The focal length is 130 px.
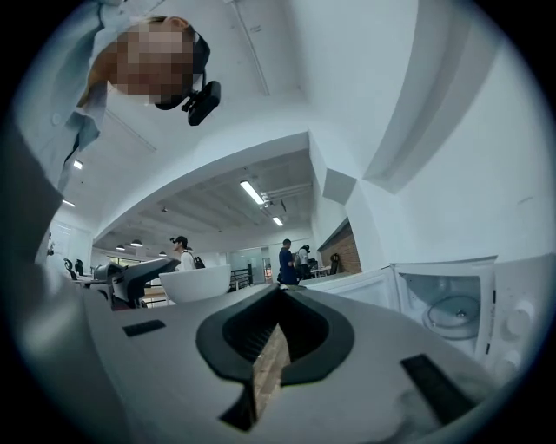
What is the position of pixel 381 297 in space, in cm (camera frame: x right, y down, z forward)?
(32.3, 24.4, 31.6)

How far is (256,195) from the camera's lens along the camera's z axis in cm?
308.0

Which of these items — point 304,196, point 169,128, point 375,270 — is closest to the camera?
point 375,270

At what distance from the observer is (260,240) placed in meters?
4.421

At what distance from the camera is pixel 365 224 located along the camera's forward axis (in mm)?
705

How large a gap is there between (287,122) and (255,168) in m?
1.556

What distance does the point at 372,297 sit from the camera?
0.326 metres

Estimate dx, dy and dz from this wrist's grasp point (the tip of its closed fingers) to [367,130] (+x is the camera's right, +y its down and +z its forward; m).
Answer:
(0.416, -0.469, 0.369)

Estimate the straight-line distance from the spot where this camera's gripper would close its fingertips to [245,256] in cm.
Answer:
461.1

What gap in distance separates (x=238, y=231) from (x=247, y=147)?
3.838m

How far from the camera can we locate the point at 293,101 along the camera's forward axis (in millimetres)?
1177

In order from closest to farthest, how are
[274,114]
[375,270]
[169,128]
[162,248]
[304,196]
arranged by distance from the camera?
[375,270], [274,114], [169,128], [304,196], [162,248]

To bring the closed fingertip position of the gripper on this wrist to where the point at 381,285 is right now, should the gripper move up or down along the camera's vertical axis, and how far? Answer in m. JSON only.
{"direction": "down", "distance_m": 0.155}

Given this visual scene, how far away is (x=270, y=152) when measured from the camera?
1.179 meters

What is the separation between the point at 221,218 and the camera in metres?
4.281

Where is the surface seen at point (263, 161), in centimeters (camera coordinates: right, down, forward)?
(-29.7, -112.0, 240.8)

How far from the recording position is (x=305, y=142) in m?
1.110

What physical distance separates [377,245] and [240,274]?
435.7 centimetres

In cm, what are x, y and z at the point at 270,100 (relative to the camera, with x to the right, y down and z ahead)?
(-10.3, -146.3, 127.9)

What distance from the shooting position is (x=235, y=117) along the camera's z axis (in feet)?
4.362

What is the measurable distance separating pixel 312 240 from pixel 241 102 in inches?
160.42

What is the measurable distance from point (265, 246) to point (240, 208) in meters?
1.520

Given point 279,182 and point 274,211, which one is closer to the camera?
point 279,182

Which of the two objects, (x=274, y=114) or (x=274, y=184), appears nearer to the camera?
(x=274, y=114)

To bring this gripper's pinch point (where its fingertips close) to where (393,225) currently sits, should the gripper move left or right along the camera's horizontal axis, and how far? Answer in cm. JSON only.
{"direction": "right", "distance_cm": 60.1}

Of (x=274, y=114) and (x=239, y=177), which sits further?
(x=239, y=177)

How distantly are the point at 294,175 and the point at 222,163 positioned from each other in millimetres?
1946
